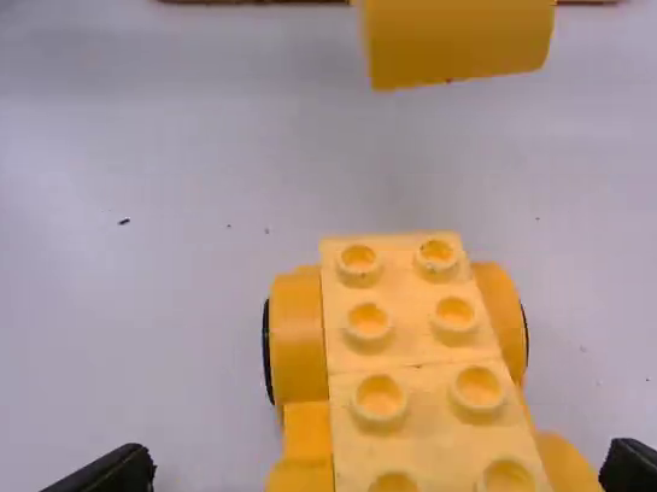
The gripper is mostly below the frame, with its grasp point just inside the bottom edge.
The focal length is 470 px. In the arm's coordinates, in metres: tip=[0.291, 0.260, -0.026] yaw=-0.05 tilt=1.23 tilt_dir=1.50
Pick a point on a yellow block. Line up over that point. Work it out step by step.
Yellow block: at (420, 41)
Spot straight below the gripper: (381, 468)
Error right in the picture ≈ 0.005 m
Error up in the picture ≈ 0.043 m
Picture right, in the arm's axes = (cos(yaw), sin(yaw)) = (cos(-0.05), sin(-0.05)) = (0.999, -0.050)
Picture up, in the arm's axes = (-sin(yaw), cos(yaw)) = (0.050, 0.999)
Move = error right × picture right + error up × picture up = 0.005 × (0.999, -0.050) + 0.043 × (0.050, 0.999) = (0.007, 0.043) m
New position = tip + move = (0.291, 0.260) + (0.007, 0.043) = (0.298, 0.303) m
Length of the move = √(0.007² + 0.043²) = 0.044 m
Lined up before moving (within 0.02 m)? 0.044 ≥ 0.02, so no
